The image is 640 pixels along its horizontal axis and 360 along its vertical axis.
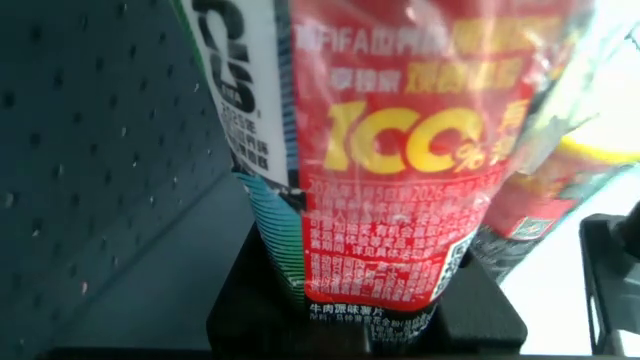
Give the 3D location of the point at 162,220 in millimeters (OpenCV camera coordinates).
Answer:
(-142, 33, 295)

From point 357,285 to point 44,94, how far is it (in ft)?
0.659

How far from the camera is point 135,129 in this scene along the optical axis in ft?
0.751

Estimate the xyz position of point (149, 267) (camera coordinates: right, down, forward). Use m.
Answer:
(-0.146, 0.072, 0.280)

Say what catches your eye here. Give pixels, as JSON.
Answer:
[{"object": "held can", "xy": [380, 150]}]

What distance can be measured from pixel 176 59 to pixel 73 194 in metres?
0.116

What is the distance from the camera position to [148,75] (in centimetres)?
22.1

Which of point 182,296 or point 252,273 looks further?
point 182,296

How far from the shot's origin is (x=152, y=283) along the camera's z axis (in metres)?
0.270

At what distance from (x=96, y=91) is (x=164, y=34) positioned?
5.9 cm

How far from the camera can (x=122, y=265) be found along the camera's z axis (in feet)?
0.887

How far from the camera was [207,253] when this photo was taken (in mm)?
296

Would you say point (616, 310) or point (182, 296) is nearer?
point (182, 296)

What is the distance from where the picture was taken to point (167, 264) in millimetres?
284

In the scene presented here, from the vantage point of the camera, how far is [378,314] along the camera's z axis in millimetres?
68

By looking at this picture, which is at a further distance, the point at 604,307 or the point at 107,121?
the point at 604,307

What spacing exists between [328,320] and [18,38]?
19.3 cm

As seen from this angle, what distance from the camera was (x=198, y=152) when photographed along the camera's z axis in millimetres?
309
